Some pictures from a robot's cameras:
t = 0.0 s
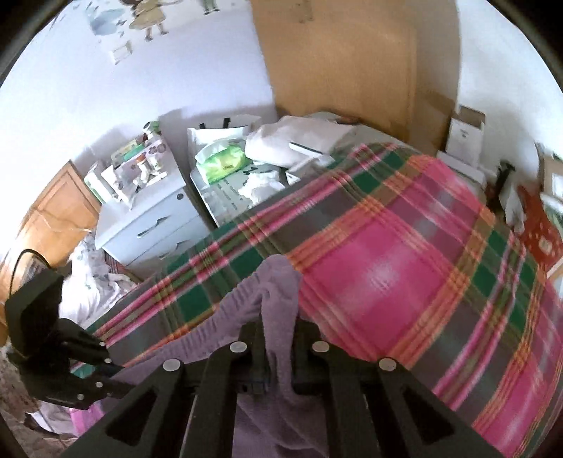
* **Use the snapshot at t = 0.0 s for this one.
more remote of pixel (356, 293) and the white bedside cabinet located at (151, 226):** the white bedside cabinet located at (151, 226)
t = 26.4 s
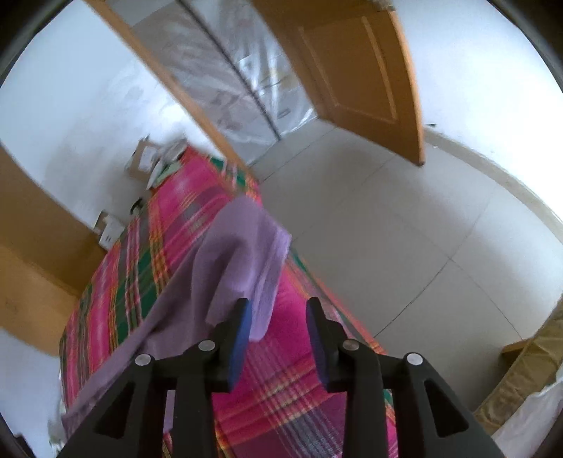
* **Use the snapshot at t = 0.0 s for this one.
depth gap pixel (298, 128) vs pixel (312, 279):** 31 centimeters
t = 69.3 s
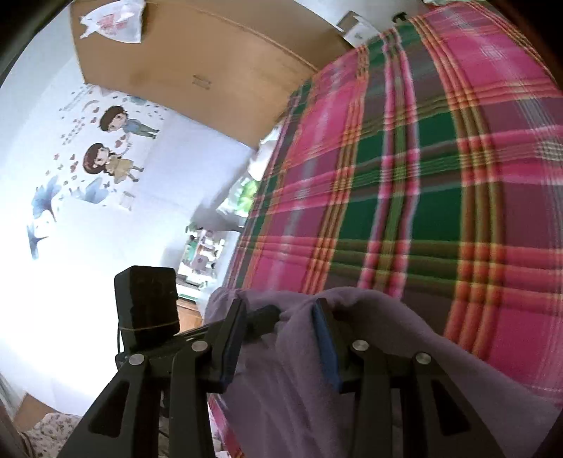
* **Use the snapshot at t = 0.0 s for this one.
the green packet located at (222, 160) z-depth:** 56 centimeters
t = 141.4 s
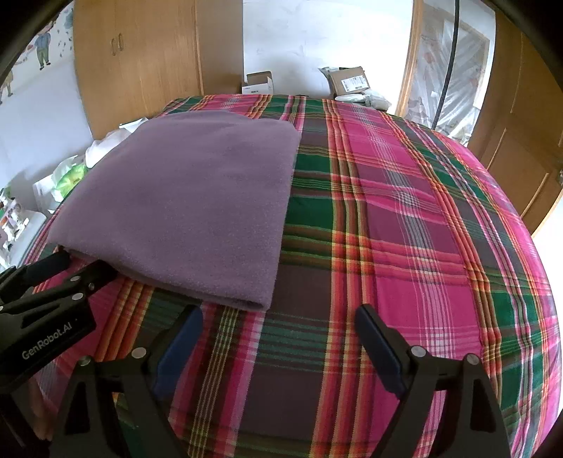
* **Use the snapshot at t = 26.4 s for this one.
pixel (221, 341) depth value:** 8 centimeters
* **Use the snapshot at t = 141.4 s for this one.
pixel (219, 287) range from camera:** 10 centimeters
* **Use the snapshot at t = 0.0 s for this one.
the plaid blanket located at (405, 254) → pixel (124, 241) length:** 81 centimeters
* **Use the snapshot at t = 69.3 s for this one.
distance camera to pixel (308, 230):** 23 centimeters
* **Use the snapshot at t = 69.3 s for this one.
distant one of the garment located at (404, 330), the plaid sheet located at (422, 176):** the plaid sheet
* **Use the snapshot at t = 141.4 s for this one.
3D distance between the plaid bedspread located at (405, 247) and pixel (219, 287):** 14 centimeters
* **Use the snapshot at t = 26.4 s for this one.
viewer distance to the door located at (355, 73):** 80 centimeters
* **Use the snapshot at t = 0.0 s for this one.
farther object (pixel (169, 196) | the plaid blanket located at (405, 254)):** pixel (169, 196)
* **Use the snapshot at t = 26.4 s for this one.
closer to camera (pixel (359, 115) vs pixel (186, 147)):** pixel (186, 147)
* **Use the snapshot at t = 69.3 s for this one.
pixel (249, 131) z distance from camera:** 119 centimeters
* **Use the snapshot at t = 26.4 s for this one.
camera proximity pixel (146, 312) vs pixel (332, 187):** pixel (146, 312)
